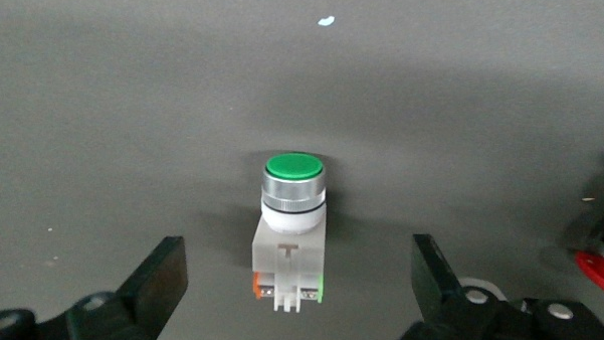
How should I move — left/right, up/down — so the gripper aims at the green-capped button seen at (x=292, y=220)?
left 3 mm, up 18 mm

